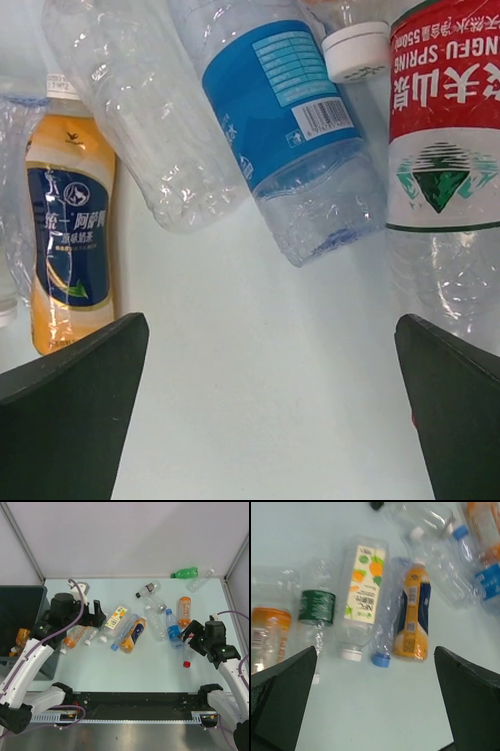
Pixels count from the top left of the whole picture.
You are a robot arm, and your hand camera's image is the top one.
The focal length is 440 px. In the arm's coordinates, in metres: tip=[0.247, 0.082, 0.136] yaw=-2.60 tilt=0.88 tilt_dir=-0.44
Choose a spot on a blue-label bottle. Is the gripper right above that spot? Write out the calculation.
Blue-label bottle: pixel (286, 84)
Spot straight below the gripper: (390, 266)
Offset right in the picture ≈ -0.032 m
Offset up in the picture ≈ 0.090 m
Picture right, in the arm's axes = (cos(yaw), sin(yaw)) = (cos(-2.60), sin(-2.60)) = (-0.857, -0.516)
Picture up, in the arm's axes = (-sin(yaw), cos(yaw)) = (0.516, -0.857)
Move = offset right × picture right + offset up × picture up = -0.032 × (-0.857, -0.516) + 0.090 × (0.516, -0.857) = (0.074, -0.061) m
New position = tip + move = (0.247, 0.082) + (0.074, -0.061) = (0.321, 0.021) m
Distance to move = √(0.074² + (-0.061)²) = 0.096 m
Lined up (within 0.02 m)? 0.096 ≥ 0.02, so no
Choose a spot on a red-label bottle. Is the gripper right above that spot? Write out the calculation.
Red-label bottle: pixel (476, 100)
Spot straight below the gripper: (390, 266)
Offset right in the picture ≈ 0.050 m
Offset up in the picture ≈ 0.075 m
Picture right, in the arm's axes = (cos(yaw), sin(yaw)) = (cos(-2.60), sin(-2.60)) = (-0.857, -0.516)
Picture up, in the arm's axes = (-sin(yaw), cos(yaw)) = (0.516, -0.857)
Move = offset right × picture right + offset up × picture up = 0.050 × (-0.857, -0.516) + 0.075 × (0.516, -0.857) = (-0.004, -0.090) m
New position = tip + move = (0.247, 0.082) + (-0.004, -0.090) = (0.243, -0.008) m
Distance to move = √((-0.004)² + (-0.090)²) = 0.090 m
Lined up (within 0.02 m)? 0.090 ≥ 0.02, so no
